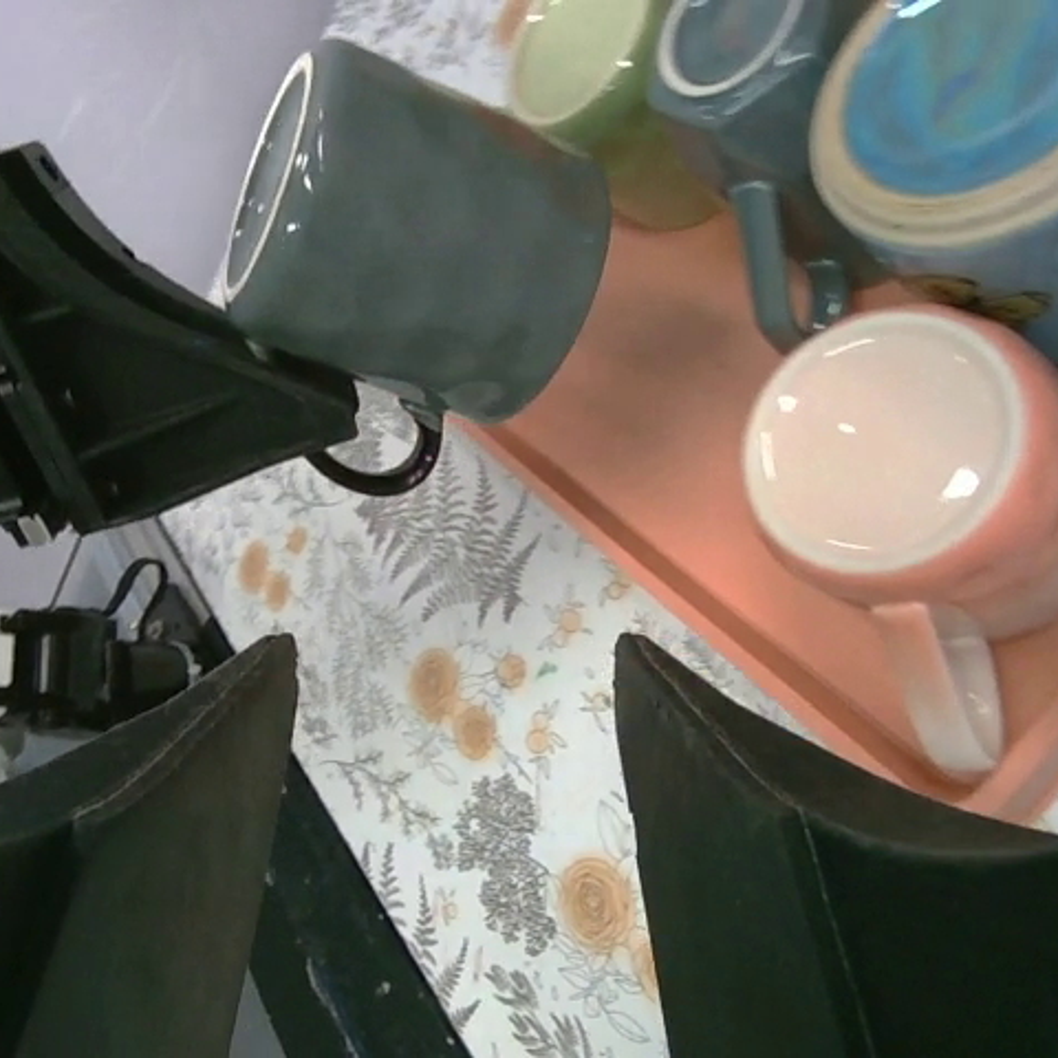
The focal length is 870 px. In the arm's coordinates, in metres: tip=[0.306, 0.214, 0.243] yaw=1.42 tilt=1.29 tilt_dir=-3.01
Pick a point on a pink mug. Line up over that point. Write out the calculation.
Pink mug: pixel (913, 474)
Where the gripper would land: (895, 725)
Error right in the picture ≈ 0.043 m
Error up in the picture ≈ 0.054 m
Picture right, in the arm's axes = (cos(yaw), sin(yaw)) = (cos(1.42), sin(1.42)) = (0.150, 0.989)
Picture up, in the arm's axes = (-sin(yaw), cos(yaw)) = (-0.989, 0.150)
Move = error right · picture right + error up · picture up = 0.043 · (0.150, 0.989) + 0.054 · (-0.989, 0.150) = (-0.047, 0.051) m
Goal = tip + move = (0.306, 0.214) + (-0.047, 0.051) = (0.259, 0.265) m
Length of the move = √((-0.047)² + 0.051²) = 0.069 m
Lined up before the move (within 0.02 m)? 0.069 ≥ 0.02, so no
